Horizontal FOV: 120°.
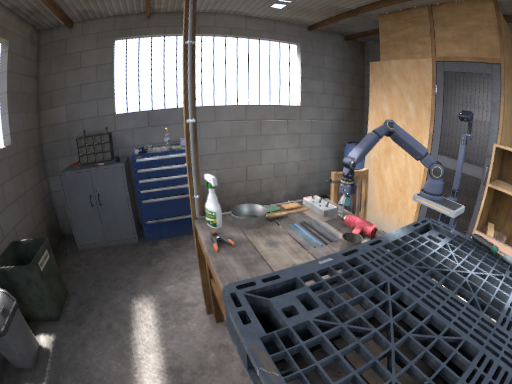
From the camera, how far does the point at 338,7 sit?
2087 millimetres

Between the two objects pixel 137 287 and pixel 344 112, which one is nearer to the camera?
pixel 137 287

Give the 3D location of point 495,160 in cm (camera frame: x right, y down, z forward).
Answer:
(180.4, -23.7, 120.1)

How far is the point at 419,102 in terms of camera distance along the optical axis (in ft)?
6.42

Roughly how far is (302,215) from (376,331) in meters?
0.95

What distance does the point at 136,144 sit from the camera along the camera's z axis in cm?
256.4

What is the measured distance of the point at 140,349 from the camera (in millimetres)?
1221

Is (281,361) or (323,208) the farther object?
(323,208)

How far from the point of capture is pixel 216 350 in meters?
1.29

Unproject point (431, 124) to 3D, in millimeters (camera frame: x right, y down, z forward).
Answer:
(1700, -654, 1884)

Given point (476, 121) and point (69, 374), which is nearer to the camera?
point (69, 374)

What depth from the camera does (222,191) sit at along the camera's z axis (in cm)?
317.6

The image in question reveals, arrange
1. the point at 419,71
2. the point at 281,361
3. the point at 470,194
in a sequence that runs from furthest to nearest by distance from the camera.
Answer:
the point at 419,71 > the point at 470,194 > the point at 281,361

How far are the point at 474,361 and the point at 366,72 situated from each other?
4.16 metres

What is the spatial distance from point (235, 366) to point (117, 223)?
1.90 meters

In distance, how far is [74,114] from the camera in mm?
2145

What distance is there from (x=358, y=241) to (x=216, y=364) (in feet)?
3.54

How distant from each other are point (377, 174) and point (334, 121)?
123.9 cm

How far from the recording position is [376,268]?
657mm

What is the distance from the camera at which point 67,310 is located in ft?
4.56

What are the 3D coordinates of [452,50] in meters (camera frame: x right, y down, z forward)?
(1.791, -1.290, 1.449)

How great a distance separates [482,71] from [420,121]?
0.85 metres

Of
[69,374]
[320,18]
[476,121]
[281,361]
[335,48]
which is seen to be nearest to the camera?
[281,361]
